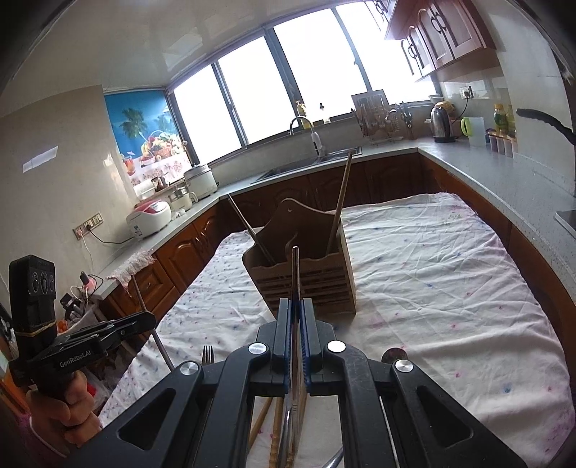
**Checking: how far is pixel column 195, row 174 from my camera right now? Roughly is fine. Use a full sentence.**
The depth at pixel column 195, row 174 is 176 cm.

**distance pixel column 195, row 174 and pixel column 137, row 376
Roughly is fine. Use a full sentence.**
Measured in 3D, the distance from pixel column 195, row 174 to pixel column 137, row 376 is 178 cm.

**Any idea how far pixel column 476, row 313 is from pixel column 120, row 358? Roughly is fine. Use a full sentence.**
A straight line from pixel column 476, row 313 to pixel column 120, row 358 would be 150 cm long.

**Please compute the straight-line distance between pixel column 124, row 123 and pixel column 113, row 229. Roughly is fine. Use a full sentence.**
The distance of pixel column 124, row 123 from pixel column 113, row 229 is about 106 cm.

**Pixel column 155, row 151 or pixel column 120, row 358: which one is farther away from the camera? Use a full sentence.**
In terms of distance to the camera, between pixel column 155, row 151 and pixel column 120, row 358 the larger belongs to pixel column 155, row 151.

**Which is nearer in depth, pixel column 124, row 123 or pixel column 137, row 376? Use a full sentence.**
Between pixel column 124, row 123 and pixel column 137, row 376, the one more in the foreground is pixel column 137, row 376.

